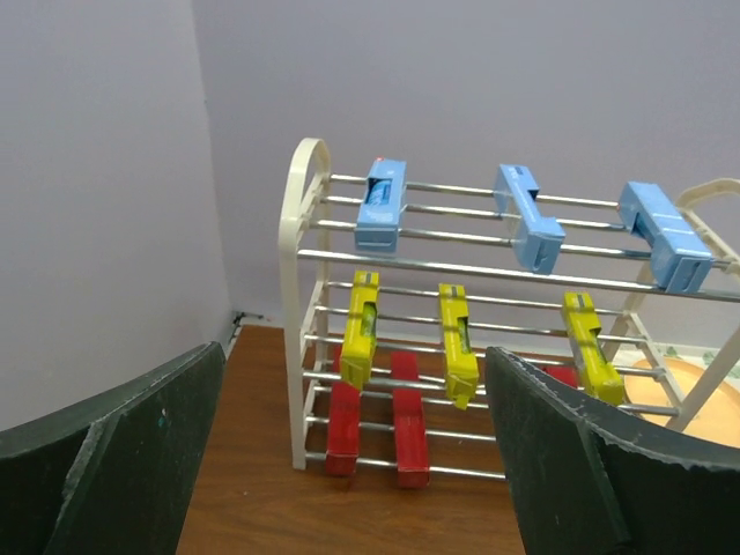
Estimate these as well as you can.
Q1. how much left or right till im lined up with the yellow carton at column 460, row 363
A1. 98 mm right, approximately.

Q2. How far sideways must you move the gripper to be aligned with the blue carton at column 535, row 236?
A2. About 147 mm right.

Q3. if the hand moves 390 mm straight ahead, does it still fall short of the blue carton at column 535, row 236
Answer yes or no.
A3. No

